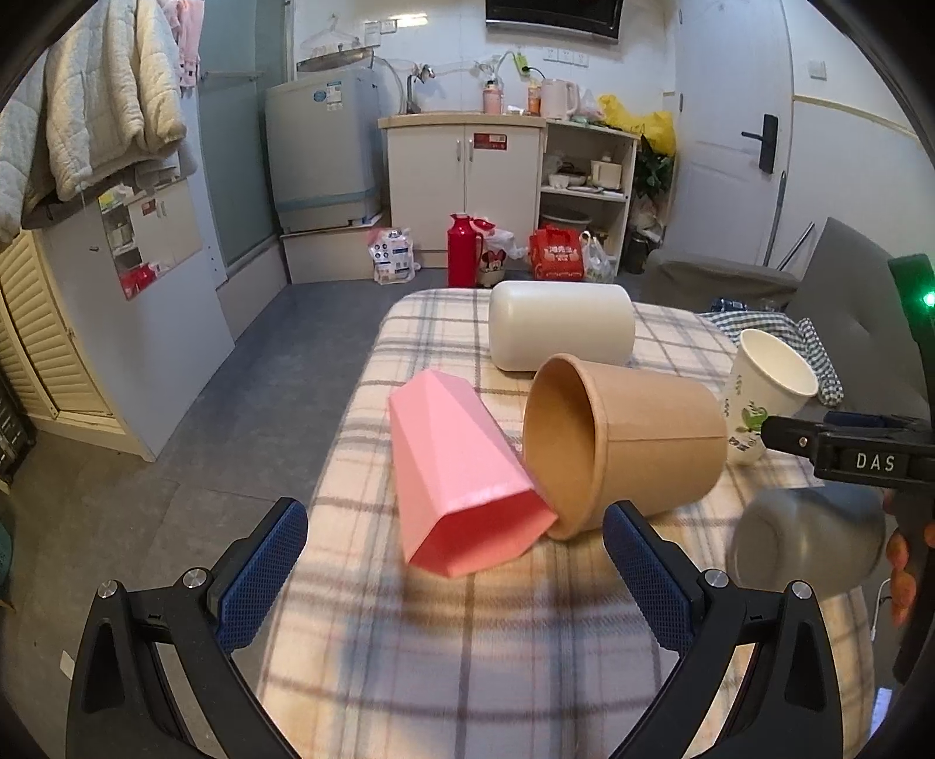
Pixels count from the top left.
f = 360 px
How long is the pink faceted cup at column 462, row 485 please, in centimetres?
10.7

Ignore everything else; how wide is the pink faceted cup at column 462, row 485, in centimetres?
5.6

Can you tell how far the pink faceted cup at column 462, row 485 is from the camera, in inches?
5.2

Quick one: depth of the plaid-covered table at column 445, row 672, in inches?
4.9

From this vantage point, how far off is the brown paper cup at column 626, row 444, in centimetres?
12.8

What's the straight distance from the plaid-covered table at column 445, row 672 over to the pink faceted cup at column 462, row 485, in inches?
3.5

